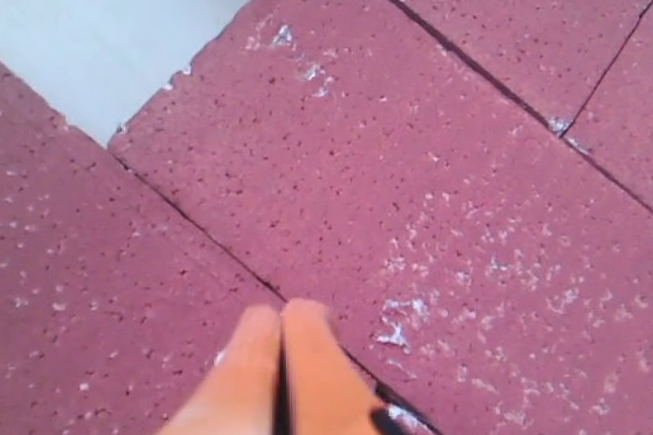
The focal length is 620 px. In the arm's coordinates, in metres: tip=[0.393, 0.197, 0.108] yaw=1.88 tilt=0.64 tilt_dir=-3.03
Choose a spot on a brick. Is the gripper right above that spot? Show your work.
Brick: pixel (487, 272)
Spot straight below the gripper: (242, 352)
Offset right in the picture ≈ 0.087 m
Offset up in the picture ≈ 0.030 m
Picture right, in the arm's axes = (cos(yaw), sin(yaw)) = (cos(1.88), sin(1.88)) = (-0.304, 0.953)
Picture up, in the arm's axes = (-sin(yaw), cos(yaw)) = (-0.953, -0.304)
Move = offset right × picture right + offset up × picture up = 0.087 × (-0.304, 0.953) + 0.030 × (-0.953, -0.304) = (-0.055, 0.074) m
Target = tip + move = (0.393, 0.197) + (-0.055, 0.074) = (0.338, 0.271) m
Distance to move = √((-0.055)² + 0.074²) = 0.092 m
Lined up (within 0.02 m)? 0.092 ≥ 0.02, so no
